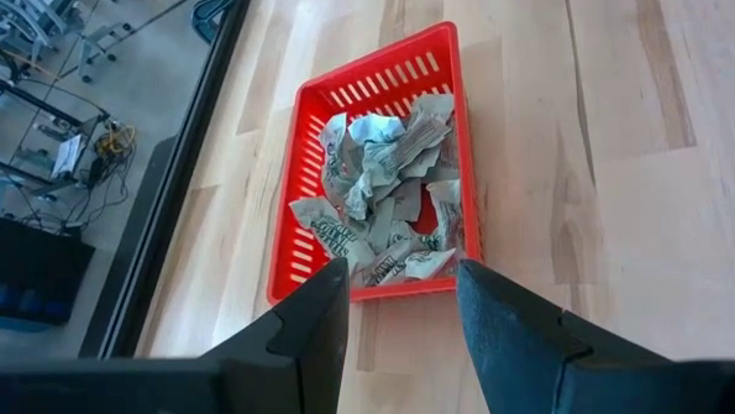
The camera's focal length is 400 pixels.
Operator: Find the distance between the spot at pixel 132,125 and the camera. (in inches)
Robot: 107.7 in
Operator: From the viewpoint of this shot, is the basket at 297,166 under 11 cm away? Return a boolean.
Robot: false
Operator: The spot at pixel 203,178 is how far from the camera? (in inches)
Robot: 15.7 in
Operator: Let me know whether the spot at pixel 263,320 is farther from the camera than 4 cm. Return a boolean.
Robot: true
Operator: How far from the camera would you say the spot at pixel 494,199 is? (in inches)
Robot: 8.9 in
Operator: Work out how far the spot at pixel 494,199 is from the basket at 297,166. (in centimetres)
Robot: 11.9 cm
